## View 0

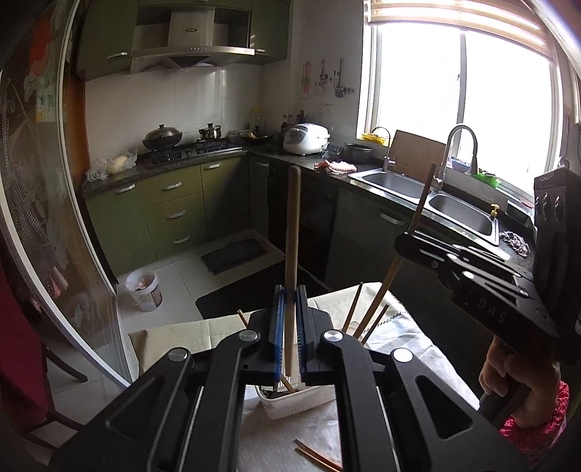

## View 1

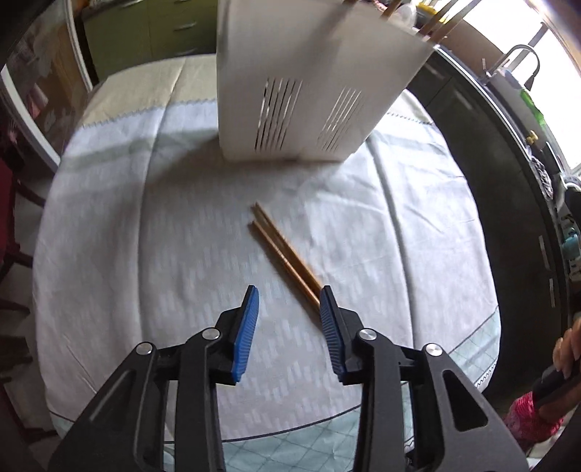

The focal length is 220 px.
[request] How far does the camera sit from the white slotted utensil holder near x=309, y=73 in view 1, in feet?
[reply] roughly 0.4ft
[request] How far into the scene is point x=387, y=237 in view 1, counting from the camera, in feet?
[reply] roughly 0.7ft
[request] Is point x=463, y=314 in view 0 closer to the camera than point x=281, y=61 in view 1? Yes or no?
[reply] no
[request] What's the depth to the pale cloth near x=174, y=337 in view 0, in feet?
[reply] roughly 1.3ft
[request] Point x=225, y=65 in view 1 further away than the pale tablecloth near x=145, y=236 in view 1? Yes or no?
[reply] no
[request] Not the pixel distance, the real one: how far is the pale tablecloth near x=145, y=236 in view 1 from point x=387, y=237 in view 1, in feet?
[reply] roughly 0.7ft
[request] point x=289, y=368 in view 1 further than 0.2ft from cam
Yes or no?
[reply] yes
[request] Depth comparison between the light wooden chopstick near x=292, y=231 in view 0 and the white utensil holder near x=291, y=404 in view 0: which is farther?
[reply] the white utensil holder
